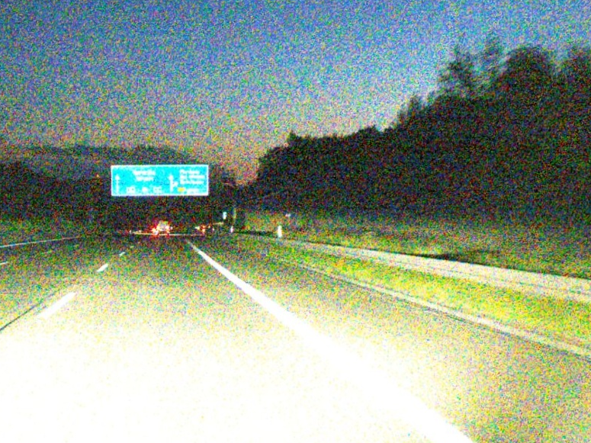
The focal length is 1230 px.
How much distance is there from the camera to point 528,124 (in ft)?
94.5

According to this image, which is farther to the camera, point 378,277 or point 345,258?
point 345,258

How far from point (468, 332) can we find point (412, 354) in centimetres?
340

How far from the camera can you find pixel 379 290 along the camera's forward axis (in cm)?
2838

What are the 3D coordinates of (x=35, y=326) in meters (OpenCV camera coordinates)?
(-3.67, 1.42, 17.19)

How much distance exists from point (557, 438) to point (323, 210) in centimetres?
5393

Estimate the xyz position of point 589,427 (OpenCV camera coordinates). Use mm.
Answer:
(2243, 1510, 9733)

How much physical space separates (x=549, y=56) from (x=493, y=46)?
5.08m

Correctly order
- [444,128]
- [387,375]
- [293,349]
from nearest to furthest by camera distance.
[387,375] < [293,349] < [444,128]

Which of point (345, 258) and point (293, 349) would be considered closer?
point (293, 349)

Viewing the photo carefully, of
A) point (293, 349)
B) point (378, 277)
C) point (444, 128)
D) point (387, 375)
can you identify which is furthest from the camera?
point (444, 128)

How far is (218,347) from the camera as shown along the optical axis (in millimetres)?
15082

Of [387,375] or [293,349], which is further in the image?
[293,349]

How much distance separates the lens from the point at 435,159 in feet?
125

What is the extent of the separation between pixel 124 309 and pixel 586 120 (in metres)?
10.1

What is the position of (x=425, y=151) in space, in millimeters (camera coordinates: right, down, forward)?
(4071, -2119, 39568)

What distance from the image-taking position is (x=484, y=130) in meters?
32.5

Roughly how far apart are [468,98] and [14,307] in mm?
21334

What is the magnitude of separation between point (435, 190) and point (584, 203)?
13.3 meters

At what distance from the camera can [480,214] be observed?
33.0 m

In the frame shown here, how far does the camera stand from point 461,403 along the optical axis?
1080 centimetres

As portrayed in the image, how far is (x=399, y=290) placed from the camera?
27.1 meters

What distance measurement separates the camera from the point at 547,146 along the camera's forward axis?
2738 centimetres
